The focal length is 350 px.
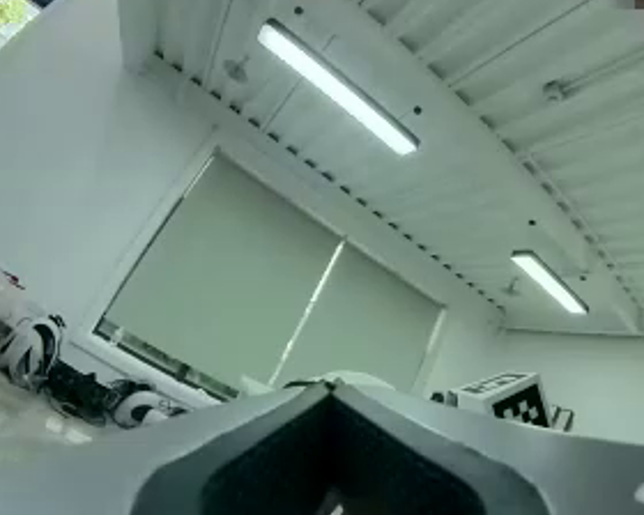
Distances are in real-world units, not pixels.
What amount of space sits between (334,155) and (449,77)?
1596 millimetres

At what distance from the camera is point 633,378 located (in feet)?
10.245

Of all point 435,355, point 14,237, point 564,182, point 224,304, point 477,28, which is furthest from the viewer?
point 435,355

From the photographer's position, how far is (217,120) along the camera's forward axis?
10.704 ft

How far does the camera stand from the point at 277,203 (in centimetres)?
371.2

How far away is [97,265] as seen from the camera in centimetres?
278.0

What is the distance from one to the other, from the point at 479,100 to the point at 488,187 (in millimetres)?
912

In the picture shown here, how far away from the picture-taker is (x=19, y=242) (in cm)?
244.5

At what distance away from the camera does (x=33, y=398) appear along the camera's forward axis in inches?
73.40

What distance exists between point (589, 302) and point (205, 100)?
4.764 m

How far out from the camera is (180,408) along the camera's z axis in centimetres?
253.1

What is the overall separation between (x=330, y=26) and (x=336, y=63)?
436 mm

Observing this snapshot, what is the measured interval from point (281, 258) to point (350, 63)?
86.36 inches

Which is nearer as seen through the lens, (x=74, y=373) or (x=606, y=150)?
(x=606, y=150)

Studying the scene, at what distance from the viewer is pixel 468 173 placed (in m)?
2.588

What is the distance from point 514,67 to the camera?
5.064ft

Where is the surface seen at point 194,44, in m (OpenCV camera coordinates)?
(-1.105, -1.793, 2.536)

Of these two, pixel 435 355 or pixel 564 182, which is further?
pixel 435 355

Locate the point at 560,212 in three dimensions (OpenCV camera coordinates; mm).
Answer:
(1869, -317, 2389)

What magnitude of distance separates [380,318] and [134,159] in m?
3.284

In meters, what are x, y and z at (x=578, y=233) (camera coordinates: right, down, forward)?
(2.151, -0.159, 2.516)

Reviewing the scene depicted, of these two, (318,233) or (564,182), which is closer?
(564,182)

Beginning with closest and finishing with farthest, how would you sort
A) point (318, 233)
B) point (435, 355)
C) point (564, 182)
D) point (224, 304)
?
1. point (564, 182)
2. point (224, 304)
3. point (318, 233)
4. point (435, 355)
